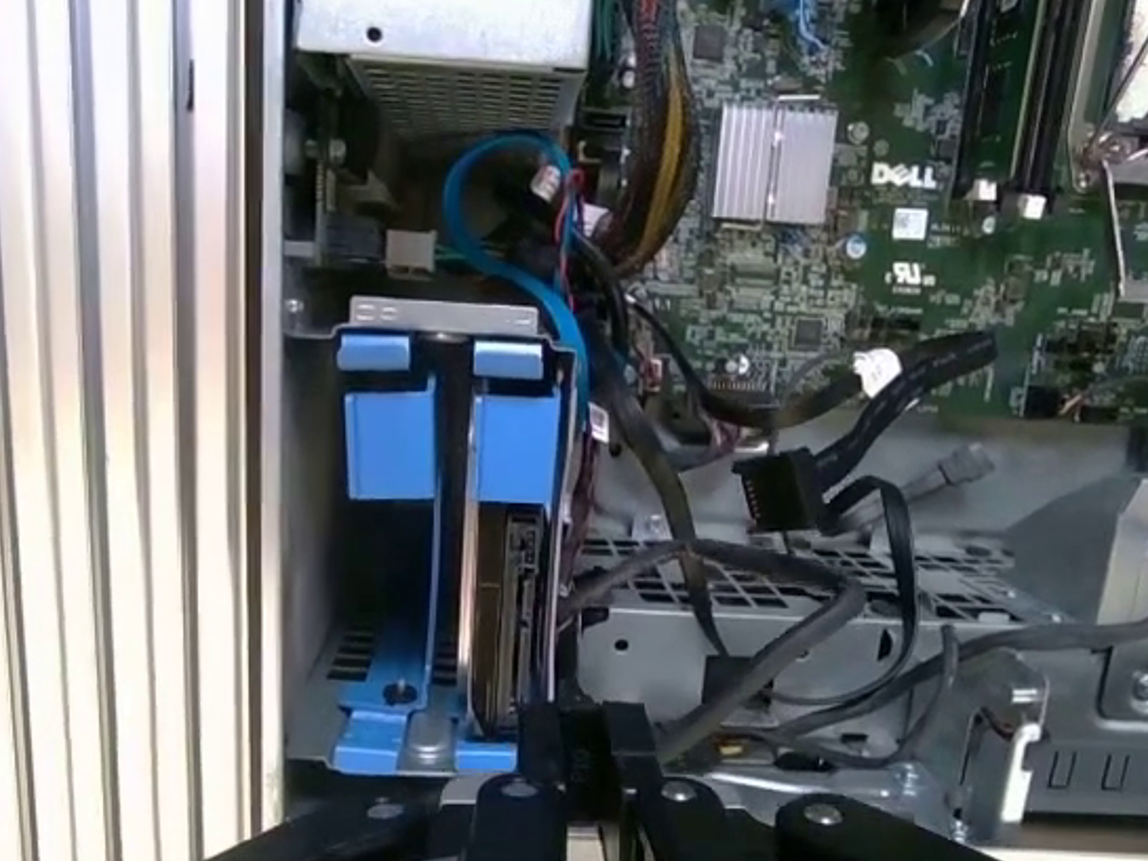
object width the silver box at (774, 158) - 4 cm
foreground pick, the white tag at (877, 365) vs the silver box at (774, 158) - The white tag
